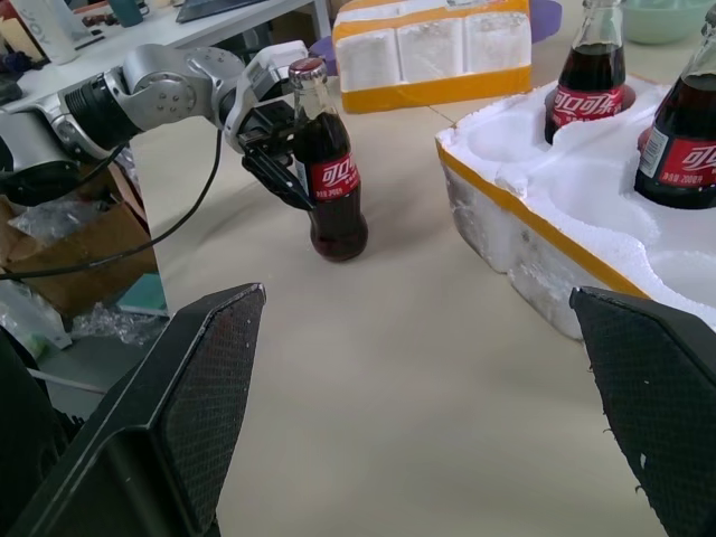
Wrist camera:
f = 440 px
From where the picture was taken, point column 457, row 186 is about 36 cm away.
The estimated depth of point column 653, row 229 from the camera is 29 cm.
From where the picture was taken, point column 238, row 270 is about 43 cm away.
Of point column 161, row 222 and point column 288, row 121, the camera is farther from point column 161, row 222.
